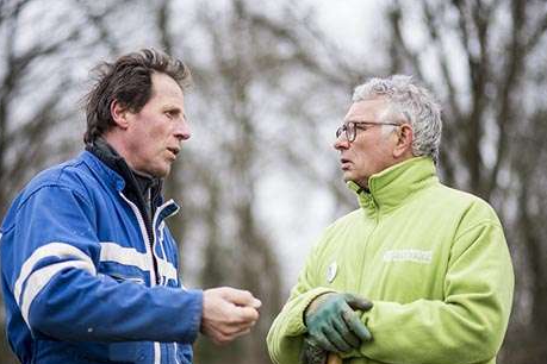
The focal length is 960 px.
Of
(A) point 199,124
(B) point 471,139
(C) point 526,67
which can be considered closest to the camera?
(B) point 471,139

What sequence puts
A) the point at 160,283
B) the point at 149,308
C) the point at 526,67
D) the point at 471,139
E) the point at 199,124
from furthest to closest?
the point at 199,124
the point at 526,67
the point at 471,139
the point at 160,283
the point at 149,308

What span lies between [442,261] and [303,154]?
15.9 m

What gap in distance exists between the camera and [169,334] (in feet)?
10.1

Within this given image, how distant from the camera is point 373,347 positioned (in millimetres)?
3462

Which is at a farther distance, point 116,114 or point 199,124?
point 199,124

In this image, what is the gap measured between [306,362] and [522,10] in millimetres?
7281

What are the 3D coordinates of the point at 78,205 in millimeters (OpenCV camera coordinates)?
(-688, 82, 3373)

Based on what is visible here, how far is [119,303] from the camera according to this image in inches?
120

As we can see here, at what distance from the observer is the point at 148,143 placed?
3.73m

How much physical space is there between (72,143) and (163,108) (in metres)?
13.7

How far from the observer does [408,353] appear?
134 inches

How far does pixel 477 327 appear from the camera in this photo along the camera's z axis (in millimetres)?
3356

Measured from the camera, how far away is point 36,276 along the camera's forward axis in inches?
122

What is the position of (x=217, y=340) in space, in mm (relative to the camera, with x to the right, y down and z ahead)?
(-184, 522, 3138)

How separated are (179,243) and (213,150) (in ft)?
7.40

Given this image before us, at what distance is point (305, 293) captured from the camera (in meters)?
3.74

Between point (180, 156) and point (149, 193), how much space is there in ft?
49.0

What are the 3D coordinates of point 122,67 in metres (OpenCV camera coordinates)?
(-0.62, -0.47, 3.91)

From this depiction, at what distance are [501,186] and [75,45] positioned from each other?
6.40m

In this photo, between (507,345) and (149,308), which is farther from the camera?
(507,345)

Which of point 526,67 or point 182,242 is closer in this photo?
point 526,67

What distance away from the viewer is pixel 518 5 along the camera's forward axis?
33.0 feet
